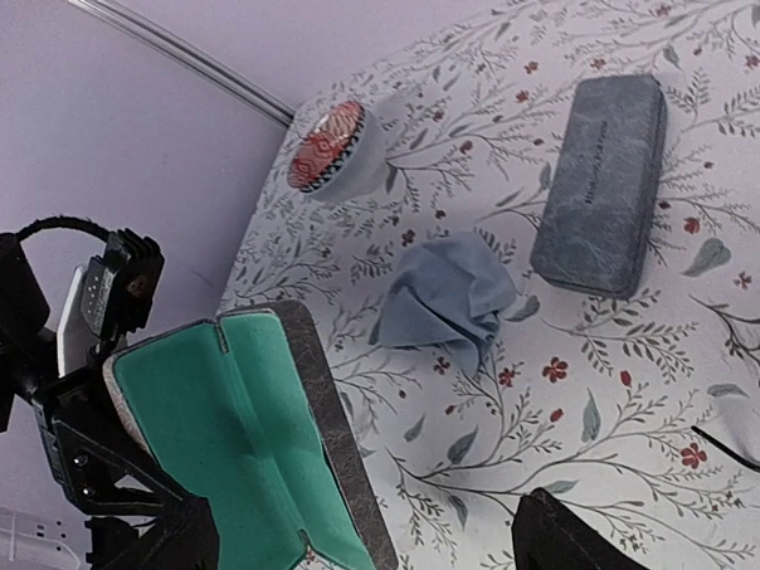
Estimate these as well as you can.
Sideways adjustment for the light blue cloth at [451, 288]?

right 0.071 m

Operator here: in the gripper camera, should I jog up or down to aim at the blue-grey case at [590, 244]?

up

What side-to-side motion aligns the claw with the blue-grey case?

right 0.135 m

